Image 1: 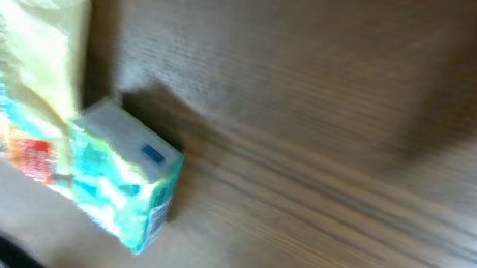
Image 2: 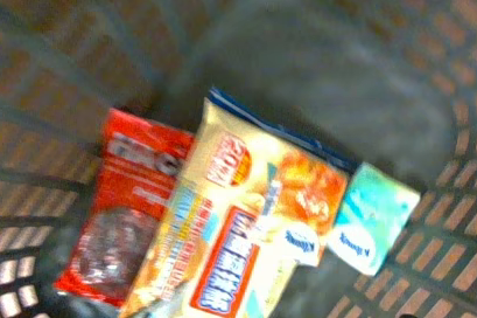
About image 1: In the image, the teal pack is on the left.
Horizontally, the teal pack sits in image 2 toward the right.
